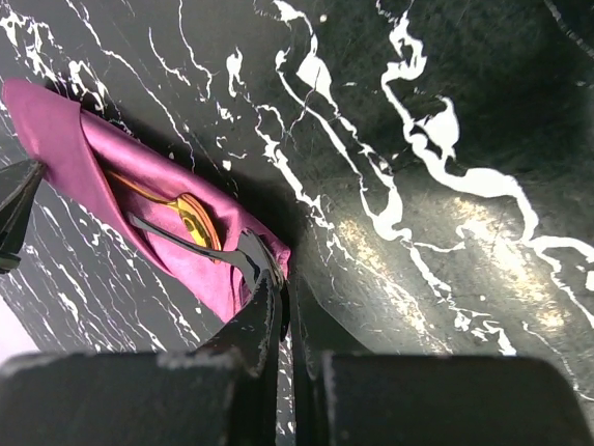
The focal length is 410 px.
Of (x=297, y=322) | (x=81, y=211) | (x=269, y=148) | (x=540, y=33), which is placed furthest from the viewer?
(x=81, y=211)

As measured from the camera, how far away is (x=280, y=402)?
3.04 inches

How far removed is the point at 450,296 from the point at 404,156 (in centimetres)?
7.0

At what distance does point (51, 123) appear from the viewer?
286 mm

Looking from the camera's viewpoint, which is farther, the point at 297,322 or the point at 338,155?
the point at 338,155

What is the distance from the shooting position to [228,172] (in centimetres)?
24.1

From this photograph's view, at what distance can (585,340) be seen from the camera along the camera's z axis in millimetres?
164

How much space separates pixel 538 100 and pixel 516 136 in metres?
0.014

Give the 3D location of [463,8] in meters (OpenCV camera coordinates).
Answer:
(0.059, -0.075, 0.144)

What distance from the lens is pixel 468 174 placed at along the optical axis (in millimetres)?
165

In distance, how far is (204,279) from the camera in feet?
0.857

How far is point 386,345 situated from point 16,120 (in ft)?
1.045

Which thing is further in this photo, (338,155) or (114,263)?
(114,263)

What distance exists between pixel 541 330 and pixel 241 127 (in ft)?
0.570

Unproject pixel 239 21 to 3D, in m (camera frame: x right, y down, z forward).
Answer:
(-0.028, -0.097, 0.196)

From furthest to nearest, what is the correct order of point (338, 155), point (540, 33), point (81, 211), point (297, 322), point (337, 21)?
point (81, 211)
point (338, 155)
point (337, 21)
point (540, 33)
point (297, 322)

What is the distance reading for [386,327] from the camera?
0.720 feet

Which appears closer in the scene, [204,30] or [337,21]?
[337,21]

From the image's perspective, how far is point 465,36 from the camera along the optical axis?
14.6 cm

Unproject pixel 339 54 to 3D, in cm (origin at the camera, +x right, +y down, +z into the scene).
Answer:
(1.8, -7.2, 17.5)

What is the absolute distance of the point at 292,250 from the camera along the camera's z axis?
0.774ft

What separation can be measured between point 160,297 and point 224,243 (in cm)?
14.8
